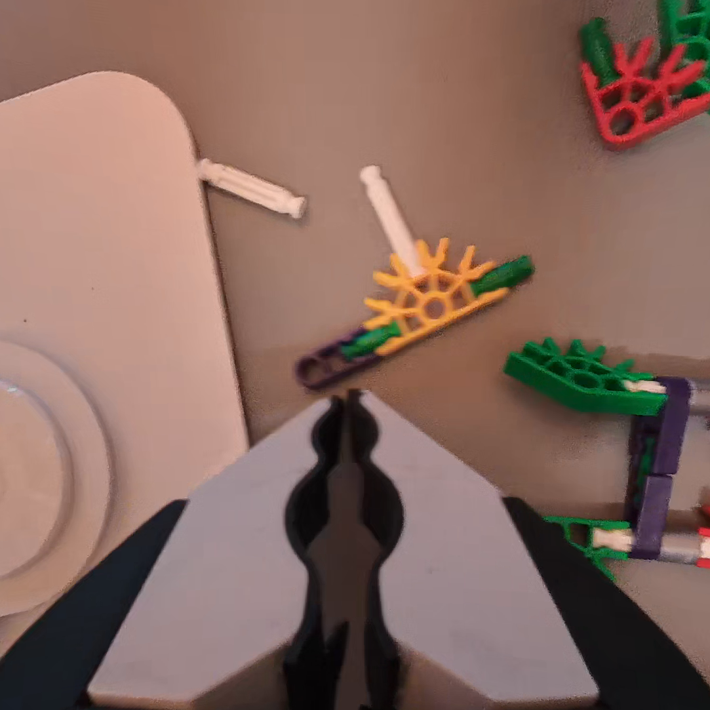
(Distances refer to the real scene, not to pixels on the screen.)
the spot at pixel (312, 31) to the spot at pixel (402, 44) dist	1 inch
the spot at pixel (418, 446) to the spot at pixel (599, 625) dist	2 inches
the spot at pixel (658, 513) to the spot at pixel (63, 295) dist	7 inches
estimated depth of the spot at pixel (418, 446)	4 inches
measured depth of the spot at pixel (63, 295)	7 inches
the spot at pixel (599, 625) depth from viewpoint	3 inches
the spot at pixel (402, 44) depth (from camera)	7 inches
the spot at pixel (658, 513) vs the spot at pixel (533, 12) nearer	the spot at pixel (658, 513)
